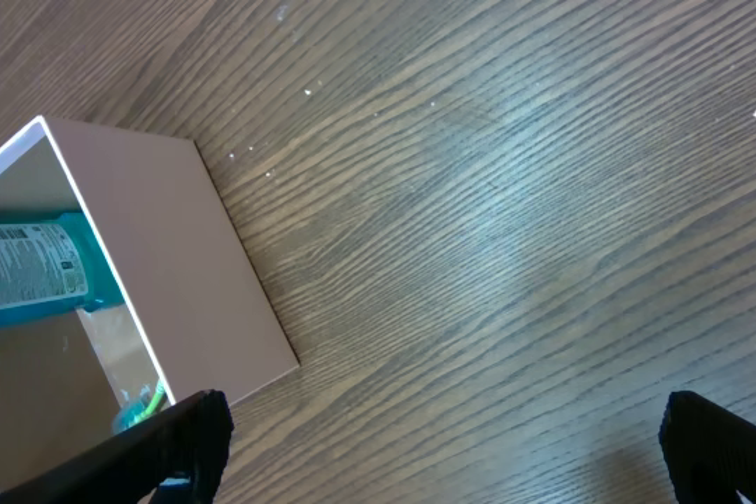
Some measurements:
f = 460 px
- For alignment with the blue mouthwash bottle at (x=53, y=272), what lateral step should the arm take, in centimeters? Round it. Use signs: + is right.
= -26
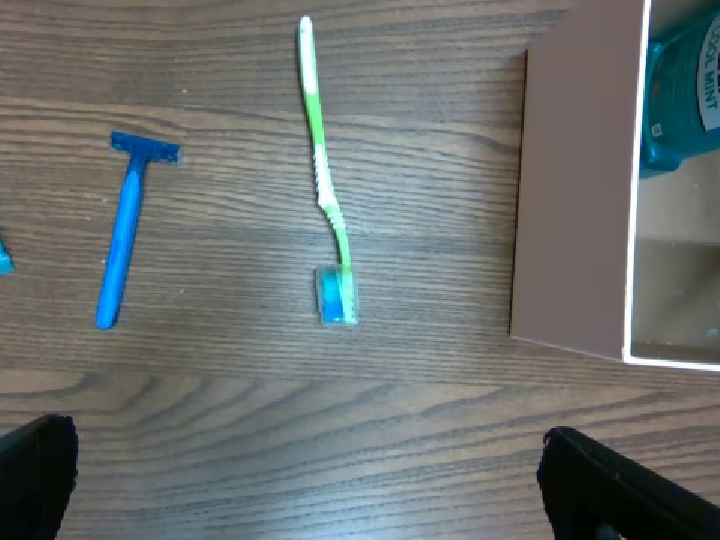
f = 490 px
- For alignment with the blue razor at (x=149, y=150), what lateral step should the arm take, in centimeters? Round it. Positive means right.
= -9
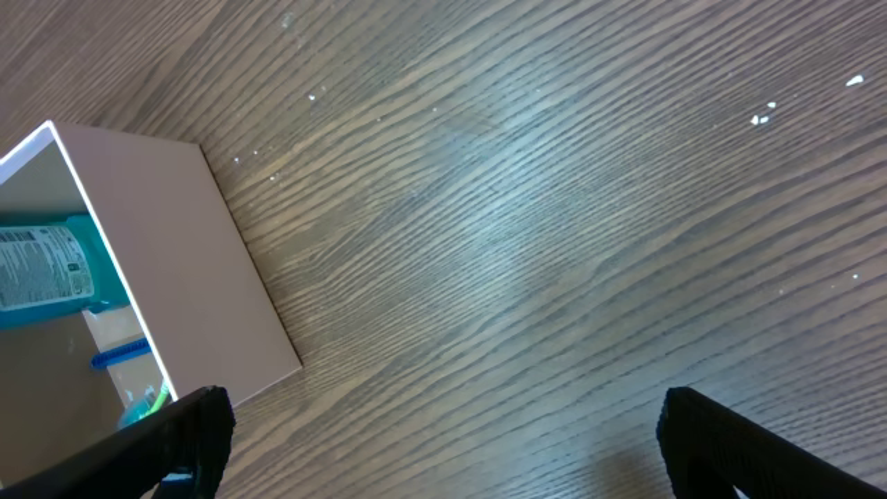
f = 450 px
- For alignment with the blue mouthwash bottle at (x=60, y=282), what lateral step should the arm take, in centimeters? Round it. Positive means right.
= -26
